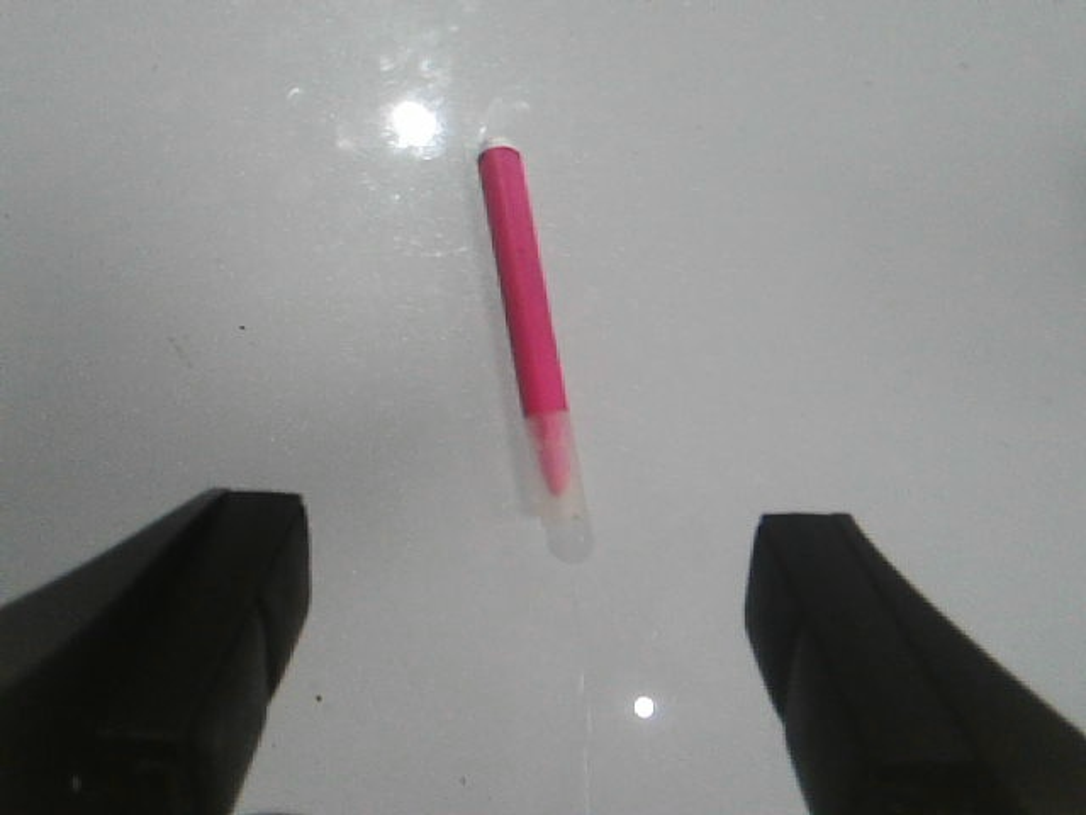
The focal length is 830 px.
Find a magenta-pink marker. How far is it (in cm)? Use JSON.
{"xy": [560, 493], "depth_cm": 28.0}
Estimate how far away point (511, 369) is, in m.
0.289
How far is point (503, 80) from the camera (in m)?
0.311
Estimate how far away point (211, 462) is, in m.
0.283
